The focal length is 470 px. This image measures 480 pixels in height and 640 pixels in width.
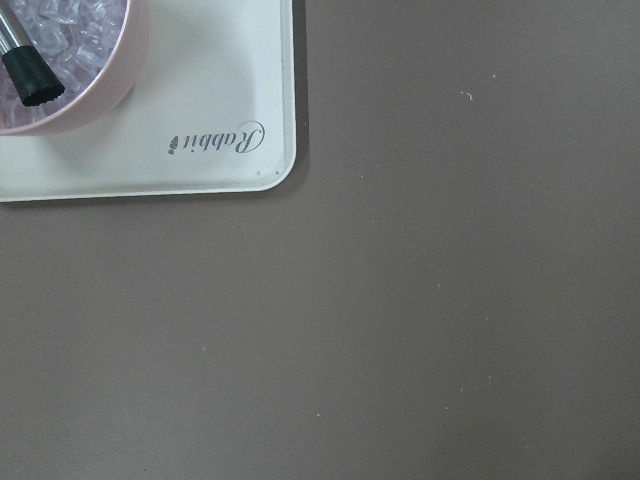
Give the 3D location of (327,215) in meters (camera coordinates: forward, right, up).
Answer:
(0.398, 0.006, 0.023)

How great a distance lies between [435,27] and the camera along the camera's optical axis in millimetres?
390

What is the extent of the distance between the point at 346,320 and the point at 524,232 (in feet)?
0.537

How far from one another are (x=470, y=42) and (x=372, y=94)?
3.58 inches

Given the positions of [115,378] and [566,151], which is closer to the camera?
[566,151]

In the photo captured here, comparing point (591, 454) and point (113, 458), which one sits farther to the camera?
point (113, 458)

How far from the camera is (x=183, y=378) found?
0.410 metres

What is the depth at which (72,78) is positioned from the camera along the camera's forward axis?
0.359 m

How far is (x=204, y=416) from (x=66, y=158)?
0.261 m

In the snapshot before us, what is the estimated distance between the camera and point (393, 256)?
1.286 ft

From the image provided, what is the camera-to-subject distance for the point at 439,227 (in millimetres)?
388

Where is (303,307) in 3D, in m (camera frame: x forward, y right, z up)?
(0.399, -0.015, -0.056)

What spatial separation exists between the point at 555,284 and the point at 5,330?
487 millimetres

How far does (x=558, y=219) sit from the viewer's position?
0.378m

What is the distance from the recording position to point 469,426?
15.14 inches

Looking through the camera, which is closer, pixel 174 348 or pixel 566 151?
pixel 566 151

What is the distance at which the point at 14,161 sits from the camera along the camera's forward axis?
423 mm

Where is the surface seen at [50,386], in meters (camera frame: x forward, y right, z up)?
(0.423, -0.246, -0.131)

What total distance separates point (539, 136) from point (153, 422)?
41.1 centimetres

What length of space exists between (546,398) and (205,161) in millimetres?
347

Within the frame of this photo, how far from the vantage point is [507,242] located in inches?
15.05
